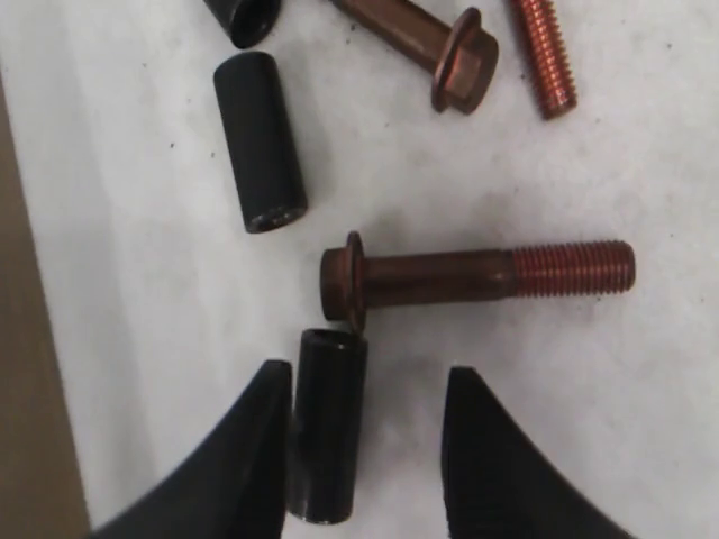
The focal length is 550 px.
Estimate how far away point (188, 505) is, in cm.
7.3
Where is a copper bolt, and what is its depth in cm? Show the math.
Pixel: (472, 275)
Opposite edges: (320, 282), (633, 282)
Apparent size = 633 - 320 = 313 px
Actual size ~ 6.9 cm
Distance = focal length * actual size / apparent size = 550 * 6.9 / 313 = 12.1 cm
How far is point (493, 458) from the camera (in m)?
0.089
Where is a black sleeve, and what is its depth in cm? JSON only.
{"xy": [327, 425], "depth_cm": 12.6}
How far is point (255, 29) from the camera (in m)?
0.146
